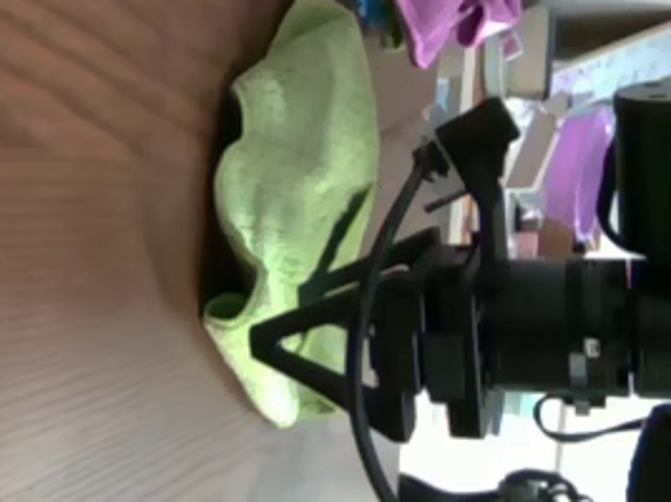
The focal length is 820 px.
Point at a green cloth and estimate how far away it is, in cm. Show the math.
Location: (292, 181)
Opposite edges: (253, 400), (329, 0)
Size in the image = sqrt((329 - 253)^2 + (400 - 0)^2) = 407 px
True size ≈ 23.4 cm
Depth = focal length * true size / size in the image = 820 * 23.4 / 407 = 47.1 cm
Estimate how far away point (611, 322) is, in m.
0.31
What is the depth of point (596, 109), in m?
1.84
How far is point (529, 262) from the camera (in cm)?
34.0
